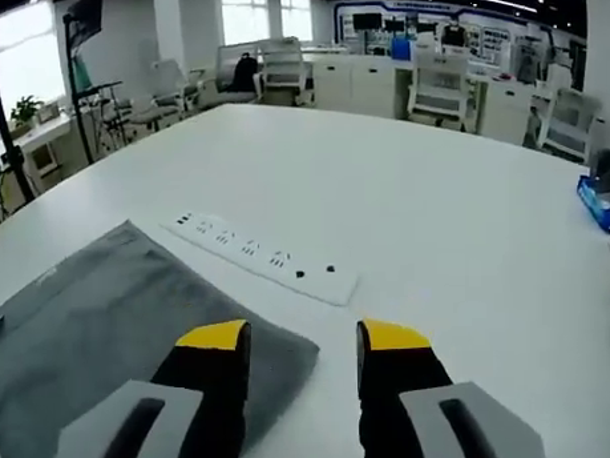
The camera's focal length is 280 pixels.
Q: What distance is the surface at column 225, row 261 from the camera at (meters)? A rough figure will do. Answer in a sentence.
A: The distance from the camera to the surface at column 225, row 261 is 0.32 m.
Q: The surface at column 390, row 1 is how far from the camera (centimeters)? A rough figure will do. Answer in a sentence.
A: The surface at column 390, row 1 lies at roughly 484 cm from the camera.
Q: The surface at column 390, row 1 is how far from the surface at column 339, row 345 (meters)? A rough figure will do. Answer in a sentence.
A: Taking depth into account, the surface at column 339, row 345 and the surface at column 390, row 1 are 7.39 m apart.
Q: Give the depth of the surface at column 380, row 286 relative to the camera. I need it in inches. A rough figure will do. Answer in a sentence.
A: The surface at column 380, row 286 sits 11 in from the camera.
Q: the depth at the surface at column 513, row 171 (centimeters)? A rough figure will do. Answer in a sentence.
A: The distance from the camera to the surface at column 513, row 171 is 46 cm.
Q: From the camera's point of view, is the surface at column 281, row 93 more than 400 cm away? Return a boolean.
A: false
